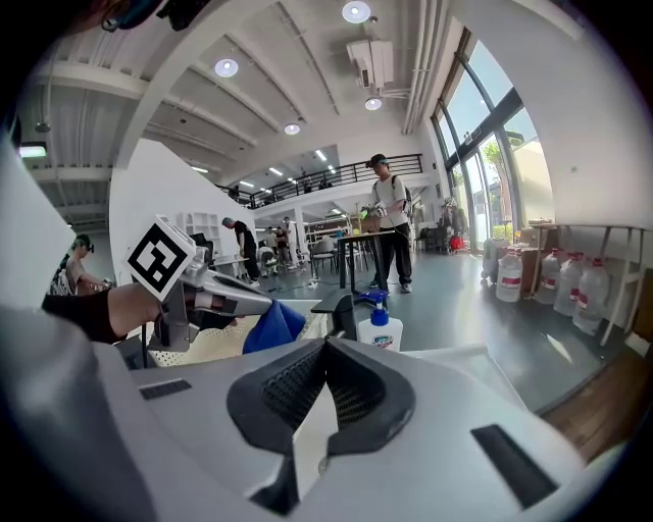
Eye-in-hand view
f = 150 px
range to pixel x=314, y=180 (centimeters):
638.1
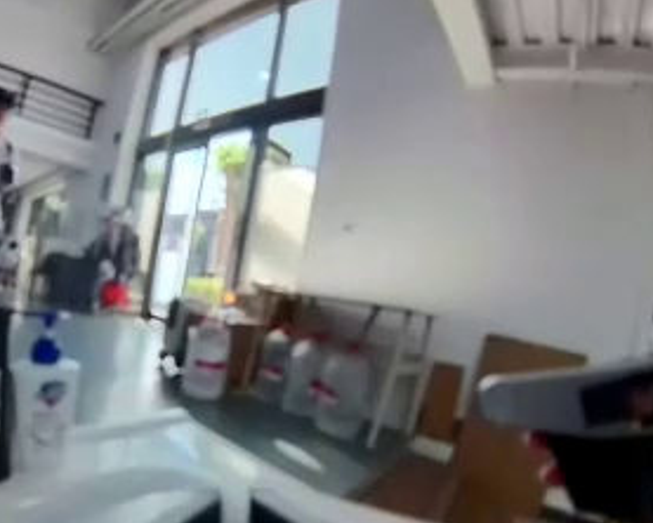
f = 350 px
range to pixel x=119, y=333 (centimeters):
311.7
